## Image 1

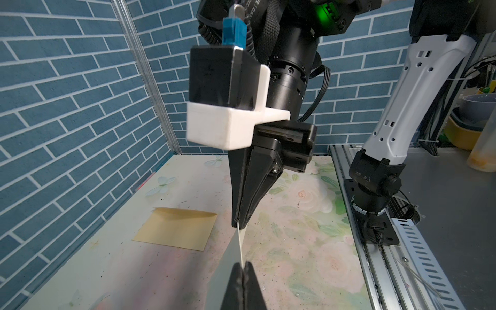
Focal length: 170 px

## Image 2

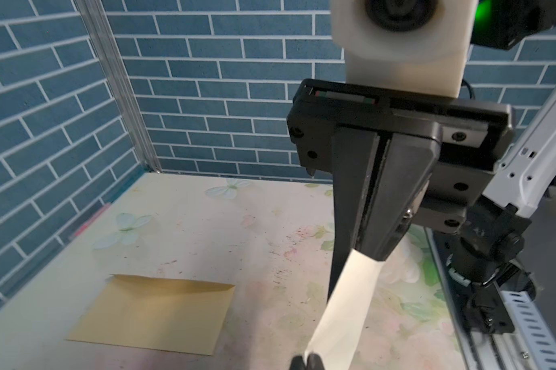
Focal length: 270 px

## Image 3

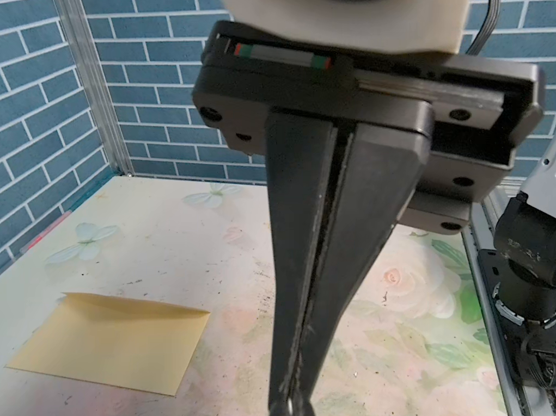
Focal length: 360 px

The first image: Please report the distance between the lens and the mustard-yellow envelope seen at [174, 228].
50.0 cm
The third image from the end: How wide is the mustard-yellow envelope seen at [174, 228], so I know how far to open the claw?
11.4 cm
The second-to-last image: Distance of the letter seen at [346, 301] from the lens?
10.8 cm
